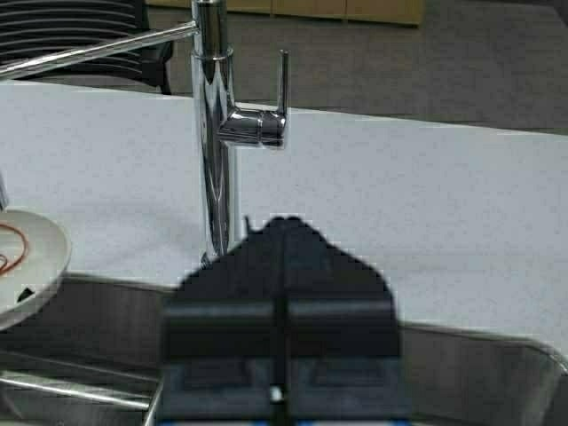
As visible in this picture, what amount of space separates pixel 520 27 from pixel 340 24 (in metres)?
1.174

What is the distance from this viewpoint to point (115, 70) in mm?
1466

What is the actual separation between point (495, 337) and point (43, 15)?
4.392 feet

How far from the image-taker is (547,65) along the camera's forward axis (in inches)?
125.18

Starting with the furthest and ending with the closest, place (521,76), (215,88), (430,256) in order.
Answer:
1. (521,76)
2. (430,256)
3. (215,88)

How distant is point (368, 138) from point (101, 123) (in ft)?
1.375

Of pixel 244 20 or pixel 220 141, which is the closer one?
pixel 220 141

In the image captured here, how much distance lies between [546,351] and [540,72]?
2.892 meters

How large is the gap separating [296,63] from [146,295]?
8.890 ft

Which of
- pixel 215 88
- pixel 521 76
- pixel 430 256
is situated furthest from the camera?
pixel 521 76

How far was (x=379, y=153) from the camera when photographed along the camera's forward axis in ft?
2.682

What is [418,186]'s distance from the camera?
2.451 feet

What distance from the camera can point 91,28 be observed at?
1.393 metres

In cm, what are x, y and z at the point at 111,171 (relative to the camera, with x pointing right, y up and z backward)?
(-27.1, 3.8, -78.3)

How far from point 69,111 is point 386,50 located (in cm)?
267.7

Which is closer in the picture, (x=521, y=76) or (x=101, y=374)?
(x=101, y=374)

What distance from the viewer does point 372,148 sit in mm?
828

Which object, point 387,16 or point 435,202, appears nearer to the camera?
point 435,202

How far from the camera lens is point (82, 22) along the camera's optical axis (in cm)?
139.4

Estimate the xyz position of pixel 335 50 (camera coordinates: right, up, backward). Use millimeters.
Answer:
(157, 880, -3351)

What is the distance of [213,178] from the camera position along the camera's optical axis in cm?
55.2

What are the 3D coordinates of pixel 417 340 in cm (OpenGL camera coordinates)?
(10.8, -14.0, -56.5)

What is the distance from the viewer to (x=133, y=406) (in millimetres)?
641
